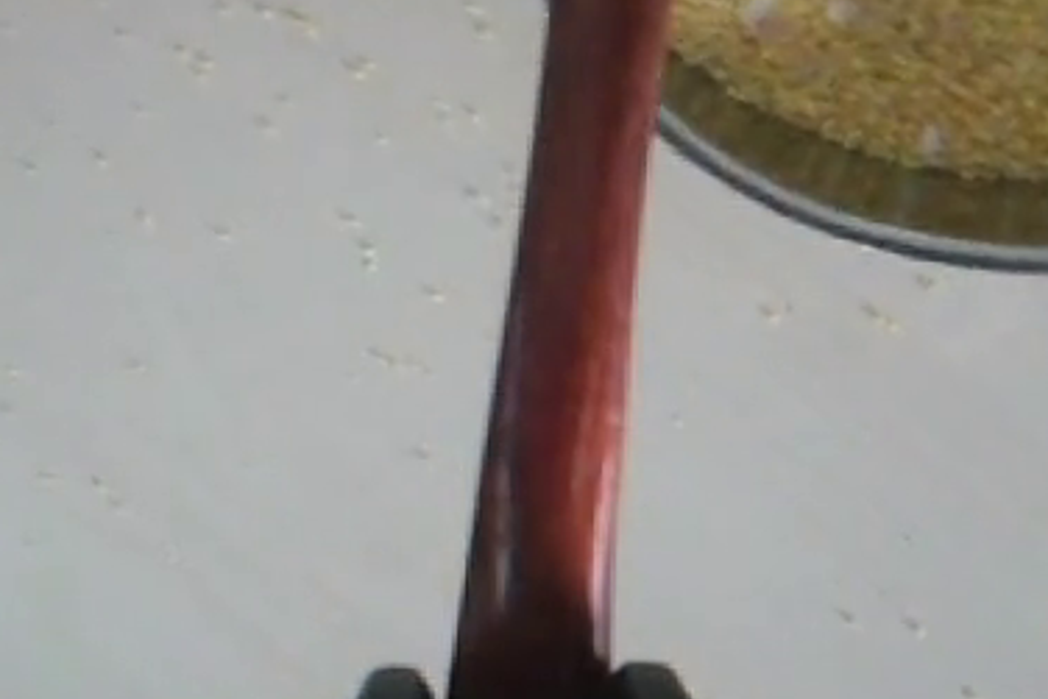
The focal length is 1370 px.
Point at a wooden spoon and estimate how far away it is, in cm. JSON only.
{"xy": [530, 655], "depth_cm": 10.7}
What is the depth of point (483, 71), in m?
0.233
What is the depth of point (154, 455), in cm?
27.8
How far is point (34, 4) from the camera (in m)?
0.256
